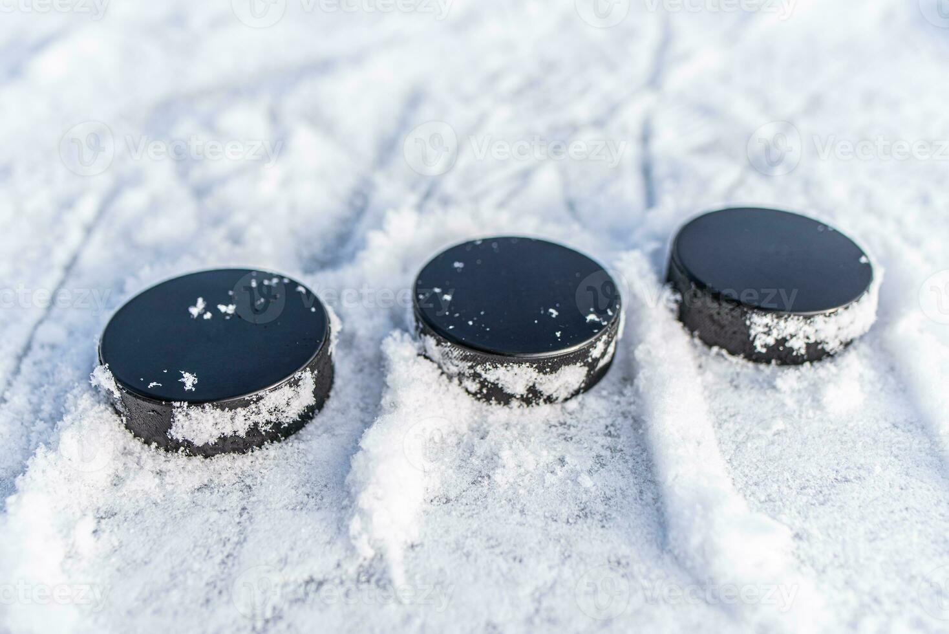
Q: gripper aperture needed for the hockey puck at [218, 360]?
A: ~0.076 m
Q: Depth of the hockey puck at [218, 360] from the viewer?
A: ~0.340 m
